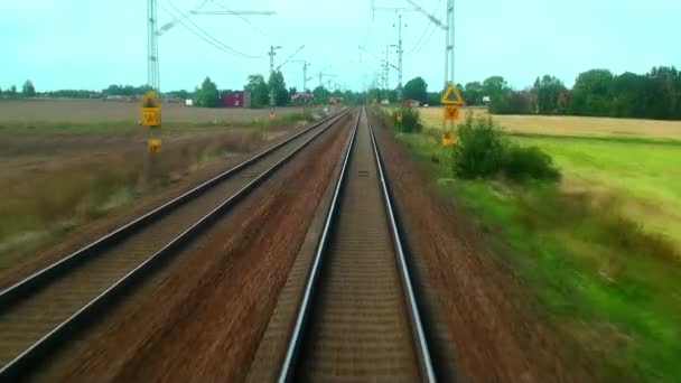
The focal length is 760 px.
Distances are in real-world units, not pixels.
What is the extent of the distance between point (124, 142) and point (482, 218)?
3602 cm

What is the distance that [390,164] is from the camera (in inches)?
1339

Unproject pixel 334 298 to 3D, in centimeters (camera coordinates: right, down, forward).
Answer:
(-9, 153, 1088)

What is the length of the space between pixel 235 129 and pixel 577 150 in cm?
2920

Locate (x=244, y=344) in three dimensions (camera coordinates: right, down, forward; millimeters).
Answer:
(-1094, 1747, 8680)

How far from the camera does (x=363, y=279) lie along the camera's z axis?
12133 millimetres

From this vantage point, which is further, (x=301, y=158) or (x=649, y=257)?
(x=301, y=158)

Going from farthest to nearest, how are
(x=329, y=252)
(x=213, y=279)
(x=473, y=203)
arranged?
(x=473, y=203), (x=329, y=252), (x=213, y=279)

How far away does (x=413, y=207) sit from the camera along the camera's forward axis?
66.9 ft

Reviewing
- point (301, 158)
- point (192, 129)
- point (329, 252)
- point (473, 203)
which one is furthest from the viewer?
point (192, 129)

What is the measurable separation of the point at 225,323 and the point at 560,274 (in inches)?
251

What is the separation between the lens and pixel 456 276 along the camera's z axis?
1255 centimetres

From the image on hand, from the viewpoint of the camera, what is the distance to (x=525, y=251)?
49.8 feet

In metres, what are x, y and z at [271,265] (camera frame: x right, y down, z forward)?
(-1.18, 1.28, 13.01)

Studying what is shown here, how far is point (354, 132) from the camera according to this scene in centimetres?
6297

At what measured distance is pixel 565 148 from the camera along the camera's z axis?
172ft

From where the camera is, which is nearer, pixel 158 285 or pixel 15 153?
pixel 158 285

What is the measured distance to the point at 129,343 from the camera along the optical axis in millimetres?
8734

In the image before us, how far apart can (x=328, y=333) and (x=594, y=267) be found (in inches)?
270

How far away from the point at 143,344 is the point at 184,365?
3.03ft

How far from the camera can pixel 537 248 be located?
15555 mm

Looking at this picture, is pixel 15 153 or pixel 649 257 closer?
pixel 649 257

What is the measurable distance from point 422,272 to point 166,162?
21.4 meters
